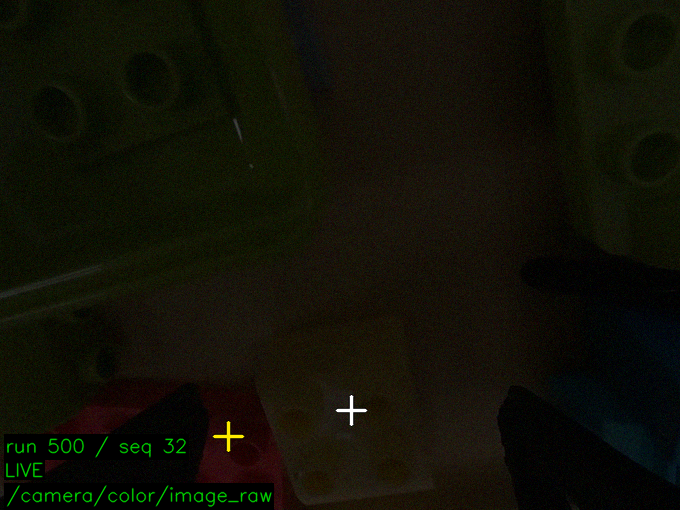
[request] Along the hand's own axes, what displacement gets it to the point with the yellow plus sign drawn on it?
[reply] 1.2 in left, then 0.4 in down, then 0.0 in forward
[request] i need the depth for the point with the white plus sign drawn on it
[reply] 3.5 in
